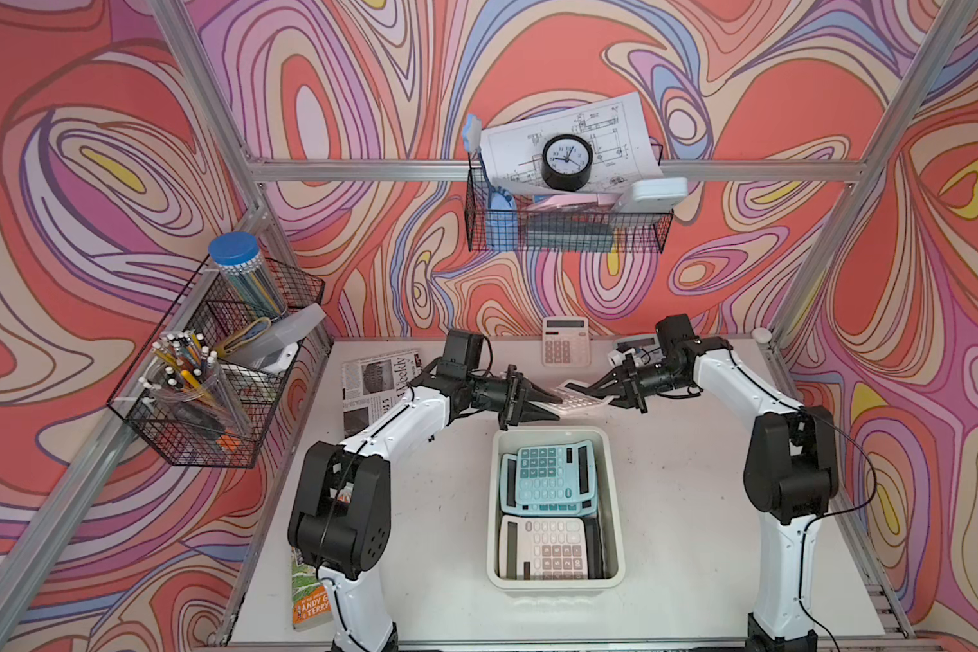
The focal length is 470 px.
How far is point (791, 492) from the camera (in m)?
0.574
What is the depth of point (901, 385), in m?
0.841
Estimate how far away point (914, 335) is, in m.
0.812
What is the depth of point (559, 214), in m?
0.798
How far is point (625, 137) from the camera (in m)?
0.845
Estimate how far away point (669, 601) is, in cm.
83.3
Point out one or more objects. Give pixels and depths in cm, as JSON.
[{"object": "black calculator", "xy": [593, 534], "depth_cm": 81.3}, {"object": "pink calculator behind box", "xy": [530, 546], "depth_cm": 79.8}, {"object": "pink calculator", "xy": [570, 335], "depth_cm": 120.4}, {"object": "black round clock", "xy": [568, 157], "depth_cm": 79.9}, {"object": "white plastic storage box", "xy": [555, 527], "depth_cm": 82.0}, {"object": "white rounded device", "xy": [645, 191], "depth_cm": 71.9}]
